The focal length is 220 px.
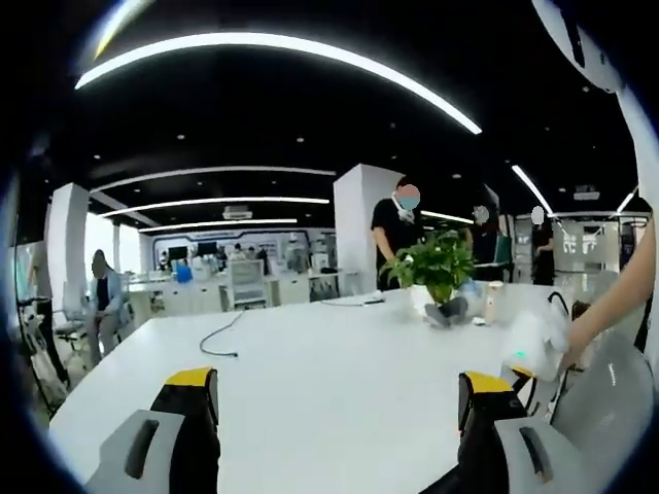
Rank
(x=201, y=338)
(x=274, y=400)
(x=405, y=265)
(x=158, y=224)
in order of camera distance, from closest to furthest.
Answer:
(x=274, y=400)
(x=201, y=338)
(x=405, y=265)
(x=158, y=224)

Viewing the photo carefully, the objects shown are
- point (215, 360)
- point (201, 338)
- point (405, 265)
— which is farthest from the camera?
point (405, 265)

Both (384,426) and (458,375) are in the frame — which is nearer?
(384,426)

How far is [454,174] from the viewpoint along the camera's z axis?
358.0cm

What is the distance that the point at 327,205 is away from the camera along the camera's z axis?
492.4cm

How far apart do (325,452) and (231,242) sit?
4.803 meters

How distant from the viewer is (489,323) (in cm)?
60.3

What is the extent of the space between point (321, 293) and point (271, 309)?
257.9 centimetres

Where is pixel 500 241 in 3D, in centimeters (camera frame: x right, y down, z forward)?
(132.3, -20.7, 144.0)

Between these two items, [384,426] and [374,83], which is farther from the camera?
[374,83]

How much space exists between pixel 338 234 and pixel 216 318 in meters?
3.216

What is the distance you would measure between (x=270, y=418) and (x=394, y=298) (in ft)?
3.240

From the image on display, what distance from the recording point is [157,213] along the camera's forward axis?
3.649 metres

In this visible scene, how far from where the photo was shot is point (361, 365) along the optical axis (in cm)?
47.8

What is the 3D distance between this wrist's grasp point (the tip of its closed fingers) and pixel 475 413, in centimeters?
8.6

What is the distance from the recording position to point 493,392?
6.7 centimetres

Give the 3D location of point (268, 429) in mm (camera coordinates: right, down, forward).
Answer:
(-115, 258, 259)

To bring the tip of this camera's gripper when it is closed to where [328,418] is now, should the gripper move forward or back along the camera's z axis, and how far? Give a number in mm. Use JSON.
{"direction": "forward", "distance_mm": 172}

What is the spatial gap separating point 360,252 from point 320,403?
3.104 metres

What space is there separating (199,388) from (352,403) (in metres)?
0.337

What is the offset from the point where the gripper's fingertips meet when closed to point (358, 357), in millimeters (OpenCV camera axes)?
(48, 183, 399)

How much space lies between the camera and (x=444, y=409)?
282 millimetres

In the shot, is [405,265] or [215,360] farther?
[405,265]

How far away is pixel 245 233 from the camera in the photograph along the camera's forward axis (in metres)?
4.431

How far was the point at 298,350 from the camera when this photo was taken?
58.3 cm

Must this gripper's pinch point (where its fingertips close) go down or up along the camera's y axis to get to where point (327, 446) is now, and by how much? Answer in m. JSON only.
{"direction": "down", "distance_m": 0.205}

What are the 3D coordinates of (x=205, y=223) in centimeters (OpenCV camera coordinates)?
(-304.2, -95.4, 414.4)
